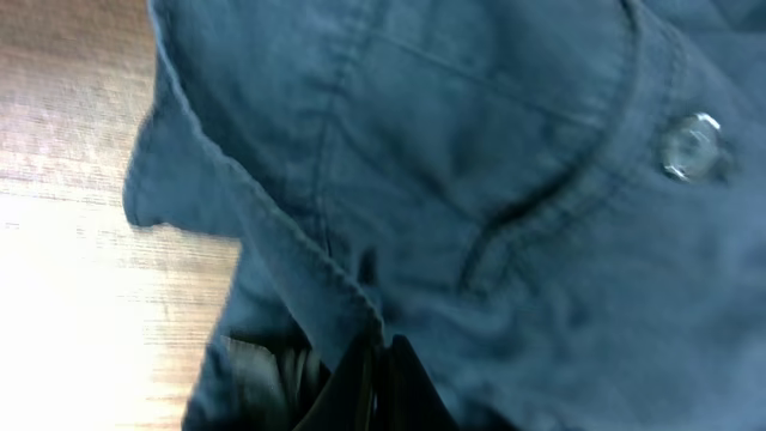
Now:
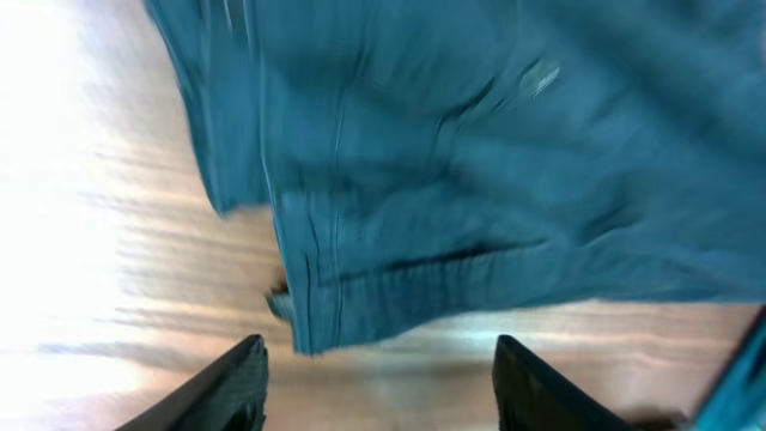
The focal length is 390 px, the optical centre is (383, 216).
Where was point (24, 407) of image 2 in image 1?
out of view
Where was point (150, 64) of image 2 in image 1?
[171, 262]
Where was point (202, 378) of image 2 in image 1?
on the gripper
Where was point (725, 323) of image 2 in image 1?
out of view
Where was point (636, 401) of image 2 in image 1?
out of view
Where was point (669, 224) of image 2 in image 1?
out of view
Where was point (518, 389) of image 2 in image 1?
on the gripper
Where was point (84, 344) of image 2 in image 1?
out of view
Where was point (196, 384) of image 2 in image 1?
on the gripper
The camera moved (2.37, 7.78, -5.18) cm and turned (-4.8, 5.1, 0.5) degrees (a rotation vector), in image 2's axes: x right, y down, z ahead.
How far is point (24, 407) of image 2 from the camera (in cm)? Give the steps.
Match in image 1: out of view, so can't triangulate
Depth ≈ 20.9 cm
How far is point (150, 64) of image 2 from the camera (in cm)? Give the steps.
Match in image 1: (171, 262)
Lens distortion: small
Corrected for the turn = (171, 262) rotated by (4.8, -5.1, -0.5) degrees = (126, 233)
Disparity in y = 233 − 64 = 169 px
Pixels from centre = 233 − 216 = 17 px
Depth = (focal length × move down − pixels from centre × move ahead) / disparity = (390 × 7.78 − 17 × (-5.18)) / 169 = (3034.2 − (-88.06)) / 169 = 3122.26 / 169 = 18.5 cm
